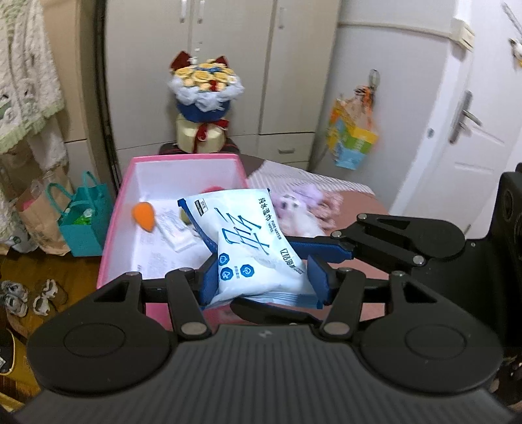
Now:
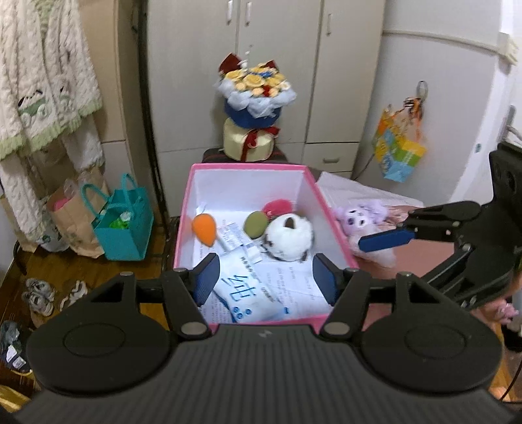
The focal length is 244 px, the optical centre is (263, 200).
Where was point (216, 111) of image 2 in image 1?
[170, 107]
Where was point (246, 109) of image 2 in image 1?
[195, 104]
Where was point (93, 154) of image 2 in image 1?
[57, 154]
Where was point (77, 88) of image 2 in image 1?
[41, 91]
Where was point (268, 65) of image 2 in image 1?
[217, 61]
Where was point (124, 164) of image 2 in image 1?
[86, 162]
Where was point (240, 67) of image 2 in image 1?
[189, 63]
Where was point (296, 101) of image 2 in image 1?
[245, 94]
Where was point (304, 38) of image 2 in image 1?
[256, 32]
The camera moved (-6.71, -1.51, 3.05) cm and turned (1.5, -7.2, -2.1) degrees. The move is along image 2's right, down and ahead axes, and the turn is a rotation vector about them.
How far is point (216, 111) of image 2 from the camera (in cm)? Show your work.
Same point in image 1: (170, 107)
Lens distortion: too large to triangulate
Estimated depth ≈ 96.1 cm
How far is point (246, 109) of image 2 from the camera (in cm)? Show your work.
Same point in image 1: (195, 104)
Lens distortion: too large to triangulate
Estimated depth ≈ 73.5 cm
